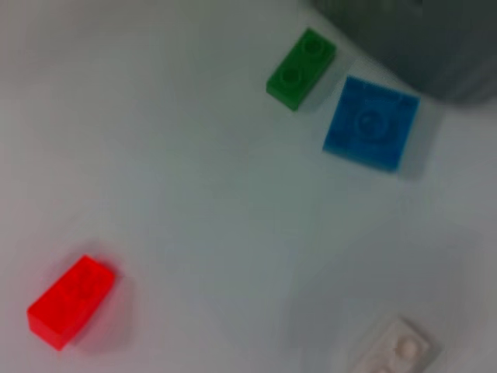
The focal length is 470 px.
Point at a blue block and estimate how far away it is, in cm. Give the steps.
Location: (373, 118)
Edges: (359, 160), (383, 87)
Apparent size = √((383 − 359)² + (160 − 87)²) = 77 px
Real size ≈ 3.4 cm
Depth = focal length × real size / apparent size = 470 × 3.4 / 77 = 20.8 cm
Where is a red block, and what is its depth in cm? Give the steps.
Location: (67, 305)
Edges: (54, 283), (89, 318)
Apparent size = √((89 − 54)² + (318 − 283)²) = 49 px
Real size ≈ 2.0 cm
Depth = focal length × real size / apparent size = 470 × 2.0 / 49 = 19.2 cm
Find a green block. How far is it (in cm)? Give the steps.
Location: (307, 60)
Edges: (279, 99), (323, 38)
Apparent size = √((323 − 279)² + (99 − 38)²) = 75 px
Real size ≈ 3.3 cm
Depth = focal length × real size / apparent size = 470 × 3.3 / 75 = 20.7 cm
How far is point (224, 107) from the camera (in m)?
0.21
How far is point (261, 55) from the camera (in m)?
0.22
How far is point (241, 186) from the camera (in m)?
0.21
